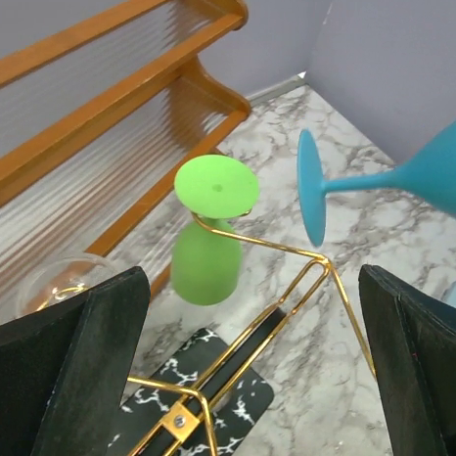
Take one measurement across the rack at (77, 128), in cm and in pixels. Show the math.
Real span ~ 20.6 cm
Opposite edges: (40, 41), (129, 232)
Span in the image = sqrt((129 - 40)**2 + (232 - 41)**2) = 211 px
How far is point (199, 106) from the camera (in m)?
0.625
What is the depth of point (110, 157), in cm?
56.1
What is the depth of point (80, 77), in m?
0.393
